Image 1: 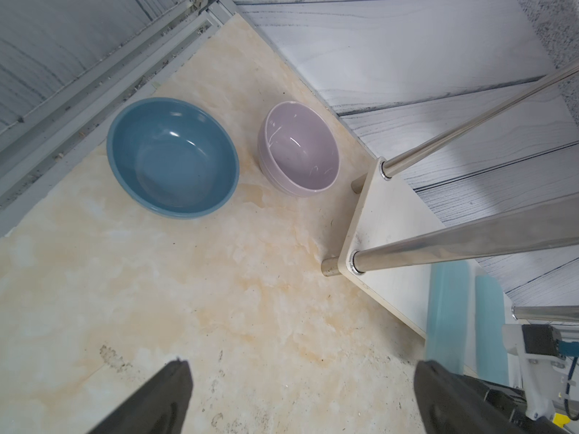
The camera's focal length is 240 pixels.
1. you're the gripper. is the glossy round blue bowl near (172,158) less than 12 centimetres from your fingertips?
Nope
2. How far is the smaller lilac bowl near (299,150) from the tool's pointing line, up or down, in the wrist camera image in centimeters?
Up: 2.5 centimetres
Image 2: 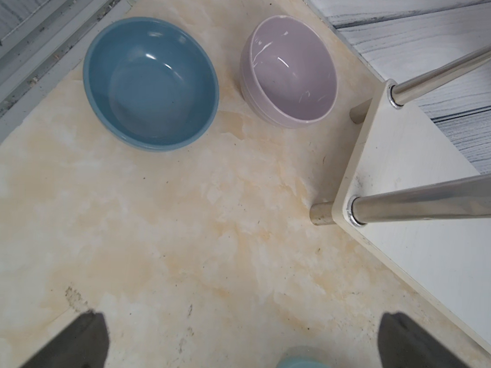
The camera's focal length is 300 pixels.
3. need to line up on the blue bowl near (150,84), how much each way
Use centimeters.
Left: 8.2 centimetres / up: 1.3 centimetres
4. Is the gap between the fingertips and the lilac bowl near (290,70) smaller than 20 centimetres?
Nope
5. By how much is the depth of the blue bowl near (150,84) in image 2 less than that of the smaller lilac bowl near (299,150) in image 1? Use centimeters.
5.6 centimetres
